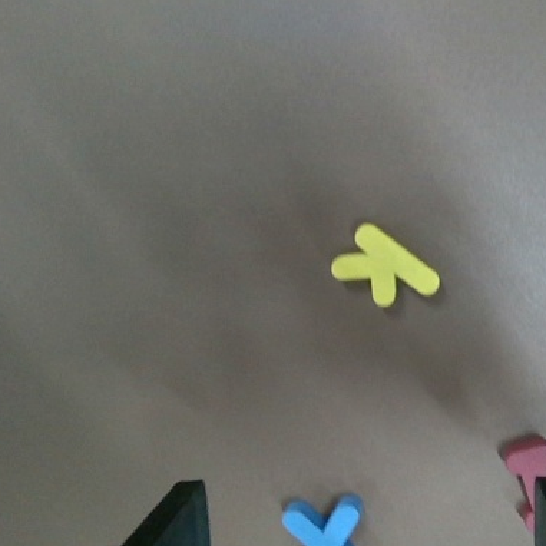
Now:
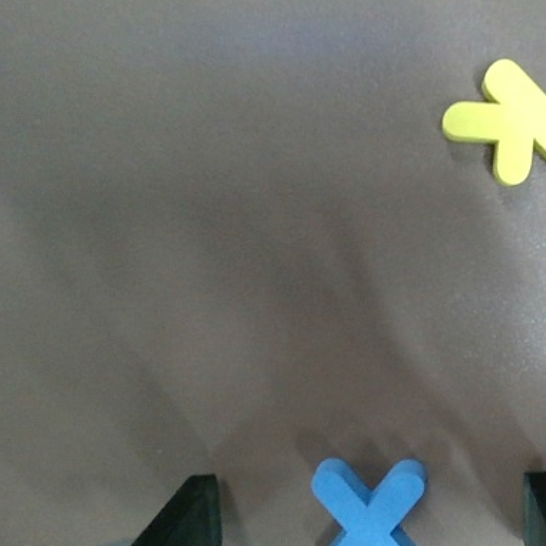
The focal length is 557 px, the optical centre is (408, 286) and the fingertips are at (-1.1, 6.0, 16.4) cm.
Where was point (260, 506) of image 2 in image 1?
[248, 539]
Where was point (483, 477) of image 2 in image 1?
[404, 501]
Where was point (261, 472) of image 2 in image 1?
[247, 516]
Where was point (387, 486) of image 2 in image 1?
[335, 516]
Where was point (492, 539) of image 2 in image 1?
[418, 544]
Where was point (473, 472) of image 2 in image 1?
[396, 498]
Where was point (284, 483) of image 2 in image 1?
[262, 522]
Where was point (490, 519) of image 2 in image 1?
[414, 531]
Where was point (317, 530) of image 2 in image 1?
out of view
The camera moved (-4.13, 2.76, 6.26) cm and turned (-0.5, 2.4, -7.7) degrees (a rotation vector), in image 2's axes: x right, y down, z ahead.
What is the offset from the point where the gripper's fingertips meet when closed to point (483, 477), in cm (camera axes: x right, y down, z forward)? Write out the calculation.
Same point in image 1: (404, 501)
Lens distortion: small
With the camera's turn undone = (404, 501) rotated by (0.5, -2.4, 7.7) degrees = (352, 492)
Disparity in x = 352 - 483 = -131 px
Pixels from centre = 352 - 408 = -56 px
Depth = (focal length * move right - pixels from centre * move ahead) / disparity = (557 * (-4.13) - (-56) * 6.26) / (-131) = (-2300.41 - (-350.56)) / (-131) = -1949.85 / (-131) = 14.9 cm
Right of the camera = (x - centre x) * depth / focal length = (483 - 408) * 14.9 / 557 = 2.0 cm
Down from the camera = (y - centre y) * depth / focal length = (477 - 286) * 14.9 / 557 = 5.1 cm
From the fingertips = (right, down, depth) - fingertips = (2.0, 5.1, 14.9) - (-1.1, 6.0, 16.4) = (3.1, -0.9, -1.5) cm
Between the fingers? maybe
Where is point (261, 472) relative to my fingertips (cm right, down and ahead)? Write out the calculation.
Same point in image 1: (247, 516)
Lens distortion: small
With the camera's turn undone = (247, 516) rotated by (0.5, -2.4, 7.7) degrees = (193, 488)
Disparity in x = 193 - 261 = -68 px
Pixels from centre = 193 - 408 = -215 px
Depth = (focal length * move right - pixels from centre * move ahead) / disparity = (557 * (-4.13) - (-215) * 6.26) / (-68) = (-2300.41 - (-1345.9)) / (-68) = -954.51 / (-68) = 14.0 cm
Right of the camera = (x - centre x) * depth / focal length = (261 - 408) * 14.0 / 557 = -3.7 cm
Down from the camera = (y - centre y) * depth / focal length = (472 - 286) * 14.0 / 557 = 4.7 cm
From the fingertips = (right, down, depth) - fingertips = (-3.7, 4.7, 14.0) - (-1.1, 6.0, 16.4) = (-2.6, -1.3, -2.4) cm
Between the fingers? maybe
